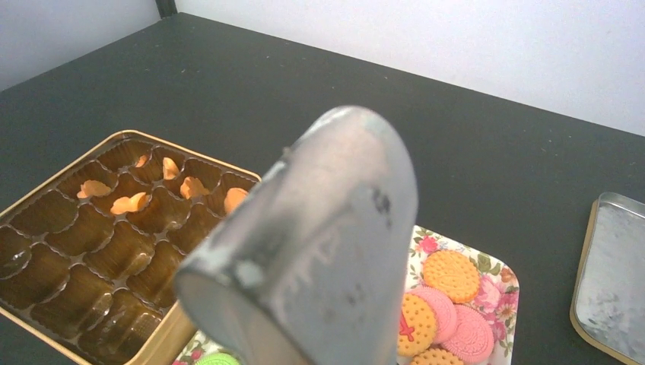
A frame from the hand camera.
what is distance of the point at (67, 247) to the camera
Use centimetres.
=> It's 26.8 centimetres away.
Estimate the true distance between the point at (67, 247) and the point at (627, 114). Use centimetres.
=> They're about 68.4 centimetres apart.
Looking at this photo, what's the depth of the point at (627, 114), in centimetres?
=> Somewhere near 45.8 centimetres.
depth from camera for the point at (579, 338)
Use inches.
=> Around 10.4 inches.
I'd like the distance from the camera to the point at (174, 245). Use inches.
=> Depth: 10.4 inches.
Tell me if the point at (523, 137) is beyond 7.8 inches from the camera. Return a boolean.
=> True
